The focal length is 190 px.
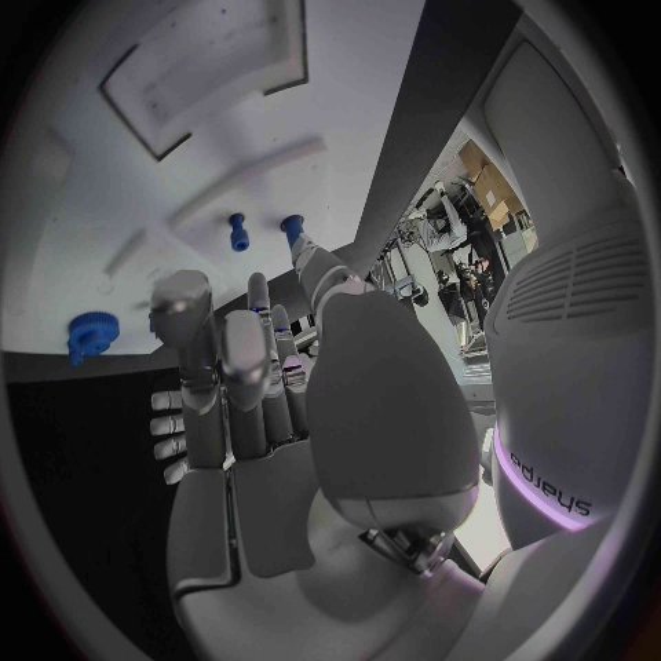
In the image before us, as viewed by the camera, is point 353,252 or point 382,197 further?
point 353,252

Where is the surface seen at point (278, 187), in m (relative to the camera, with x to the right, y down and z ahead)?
(-0.032, -0.078, 0.110)

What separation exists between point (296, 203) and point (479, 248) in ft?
9.952

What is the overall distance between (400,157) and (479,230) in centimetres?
293.5

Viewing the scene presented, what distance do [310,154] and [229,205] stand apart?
0.194 feet

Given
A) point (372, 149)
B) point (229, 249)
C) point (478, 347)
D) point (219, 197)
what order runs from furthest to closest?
point (478, 347) > point (229, 249) > point (372, 149) > point (219, 197)

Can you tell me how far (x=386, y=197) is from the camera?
0.639 feet

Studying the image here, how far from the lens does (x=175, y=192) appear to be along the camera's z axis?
74 mm

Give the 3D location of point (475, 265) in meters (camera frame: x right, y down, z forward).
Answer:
(2.183, -0.758, 2.108)

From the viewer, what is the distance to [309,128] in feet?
0.271

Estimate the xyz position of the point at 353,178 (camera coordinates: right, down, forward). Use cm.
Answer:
(2.4, -10.6, 14.0)

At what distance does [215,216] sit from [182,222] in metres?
0.023

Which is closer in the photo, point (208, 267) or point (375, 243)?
point (208, 267)

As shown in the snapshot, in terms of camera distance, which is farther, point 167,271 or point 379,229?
point 379,229

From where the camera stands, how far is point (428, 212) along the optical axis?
238.0cm

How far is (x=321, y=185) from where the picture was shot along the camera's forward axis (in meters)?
0.128

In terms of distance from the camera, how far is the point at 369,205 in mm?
199

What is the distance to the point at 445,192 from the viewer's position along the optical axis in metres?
1.884

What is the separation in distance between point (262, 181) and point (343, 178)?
0.070 metres

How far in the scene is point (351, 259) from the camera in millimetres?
342

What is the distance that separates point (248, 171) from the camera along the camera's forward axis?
0.089 meters

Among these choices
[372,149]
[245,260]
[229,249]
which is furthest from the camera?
[245,260]

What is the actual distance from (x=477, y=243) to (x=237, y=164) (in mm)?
3105
